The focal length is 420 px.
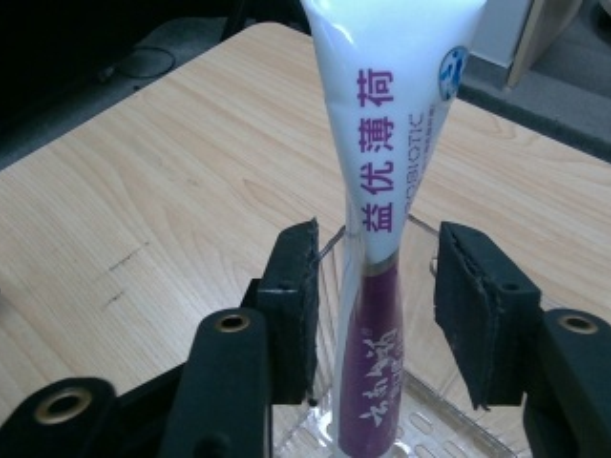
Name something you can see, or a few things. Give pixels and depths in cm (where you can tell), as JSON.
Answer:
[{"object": "clear holder", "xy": [436, 420]}, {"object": "toothpaste tube", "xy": [388, 191], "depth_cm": 8.1}]

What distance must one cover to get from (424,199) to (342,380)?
0.186m

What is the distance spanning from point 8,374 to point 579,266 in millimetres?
343

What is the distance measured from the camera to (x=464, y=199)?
0.287 metres

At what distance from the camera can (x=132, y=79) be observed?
1.486 meters

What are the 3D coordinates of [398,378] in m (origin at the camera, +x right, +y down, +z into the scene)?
(0.031, 0.050, 0.136)

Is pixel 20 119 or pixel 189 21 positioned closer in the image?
pixel 20 119

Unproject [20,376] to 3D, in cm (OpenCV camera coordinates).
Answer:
(-15.8, 8.3, 24.5)

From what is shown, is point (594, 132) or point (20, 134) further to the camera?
point (20, 134)

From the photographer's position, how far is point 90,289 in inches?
10.79

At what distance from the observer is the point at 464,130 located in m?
0.327

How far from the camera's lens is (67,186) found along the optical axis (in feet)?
1.080

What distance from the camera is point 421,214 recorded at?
0.282 m

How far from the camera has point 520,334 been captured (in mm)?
70

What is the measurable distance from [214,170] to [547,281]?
0.803 feet

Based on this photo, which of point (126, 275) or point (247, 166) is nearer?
point (126, 275)

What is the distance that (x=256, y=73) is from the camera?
0.396 m

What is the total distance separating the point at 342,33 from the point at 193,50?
5.395 ft
